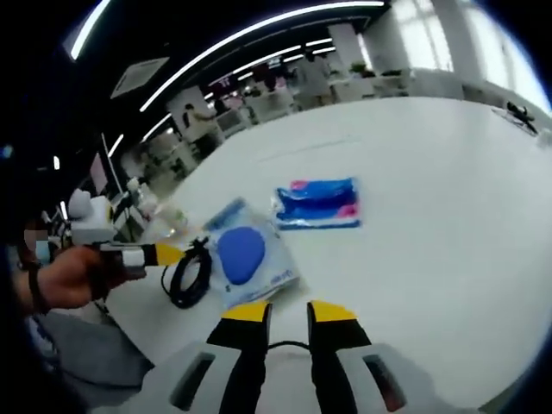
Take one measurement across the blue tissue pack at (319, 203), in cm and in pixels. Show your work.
True size: about 13.3 cm
Opposite edges: (272, 206), (358, 202)
Size in the image = sqrt((358 - 272)^2 + (206 - 202)^2) = 86 px
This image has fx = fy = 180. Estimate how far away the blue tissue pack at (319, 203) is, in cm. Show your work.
Distance = focal length * true size / size in the image = 180 * 13.3 / 86 = 27.8 cm
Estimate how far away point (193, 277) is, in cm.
26.6
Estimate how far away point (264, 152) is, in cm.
58.9
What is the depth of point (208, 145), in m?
2.934
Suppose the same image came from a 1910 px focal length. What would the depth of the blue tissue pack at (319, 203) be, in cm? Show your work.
Distance = focal length * true size / size in the image = 1910 * 13.3 / 86 = 295.4 cm
